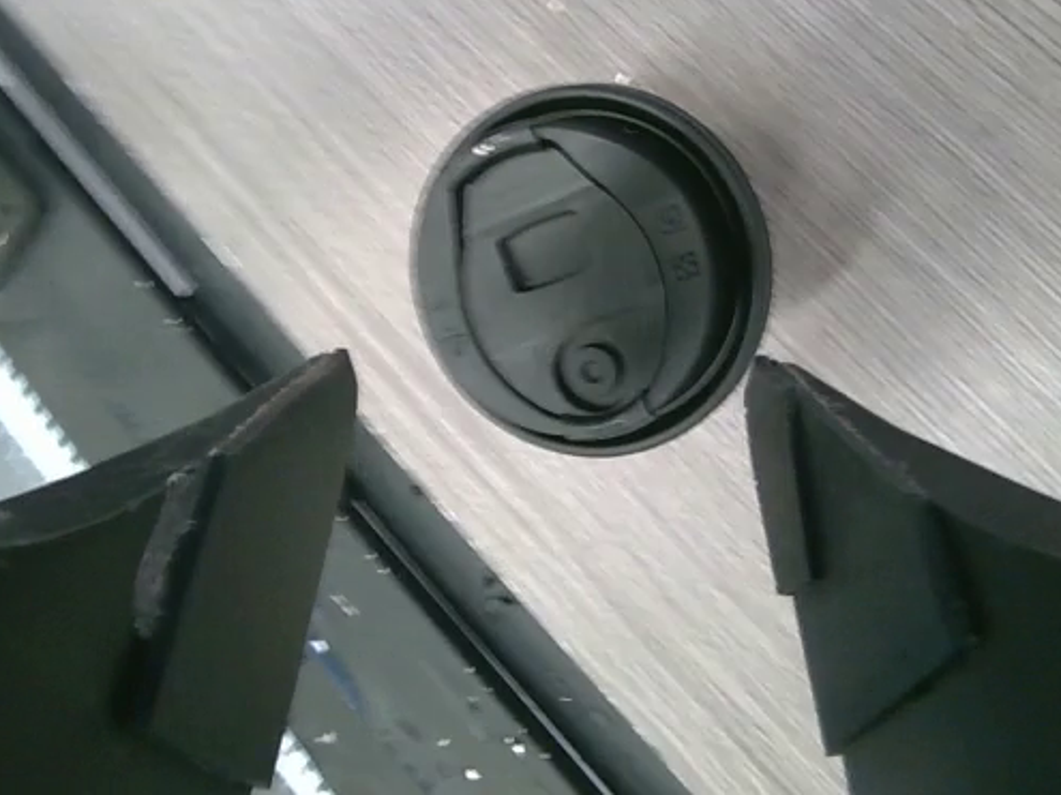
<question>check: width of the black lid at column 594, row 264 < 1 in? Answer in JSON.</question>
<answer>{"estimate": false}</answer>
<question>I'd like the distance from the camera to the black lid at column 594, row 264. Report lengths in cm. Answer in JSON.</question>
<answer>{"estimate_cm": 18.3}</answer>
